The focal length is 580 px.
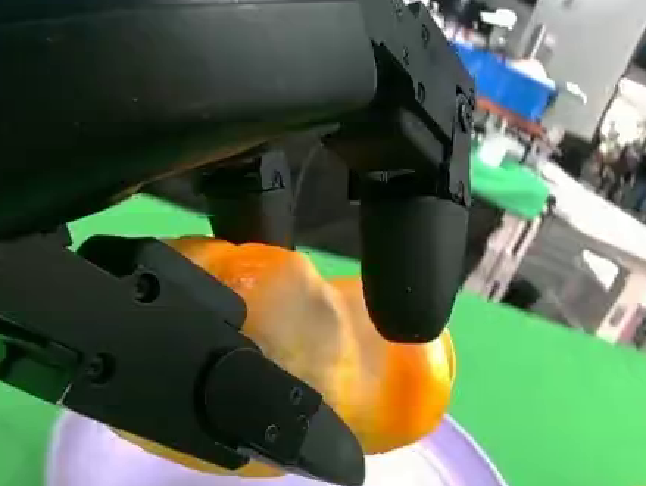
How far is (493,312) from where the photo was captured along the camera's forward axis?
1.835 feet

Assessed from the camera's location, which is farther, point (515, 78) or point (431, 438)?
point (515, 78)

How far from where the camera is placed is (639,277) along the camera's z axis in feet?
3.921

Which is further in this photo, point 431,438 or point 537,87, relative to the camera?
point 537,87

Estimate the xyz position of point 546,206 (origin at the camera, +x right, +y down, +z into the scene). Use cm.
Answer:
(43.4, -7.1, 109.0)

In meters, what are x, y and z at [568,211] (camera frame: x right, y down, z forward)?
(0.531, -0.069, 1.209)

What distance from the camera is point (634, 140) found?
4.696m

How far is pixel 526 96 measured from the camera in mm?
1057

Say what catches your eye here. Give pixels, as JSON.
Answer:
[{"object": "orange bread", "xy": [350, 352]}]

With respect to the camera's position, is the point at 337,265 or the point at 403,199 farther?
the point at 337,265

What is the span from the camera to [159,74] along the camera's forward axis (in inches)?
2.51

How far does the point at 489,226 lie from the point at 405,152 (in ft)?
3.212

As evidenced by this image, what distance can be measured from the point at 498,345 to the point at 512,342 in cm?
2.8

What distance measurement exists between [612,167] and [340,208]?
14.924ft

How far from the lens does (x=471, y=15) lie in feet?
17.945

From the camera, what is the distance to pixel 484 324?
0.521 m

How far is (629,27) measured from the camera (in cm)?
120.6
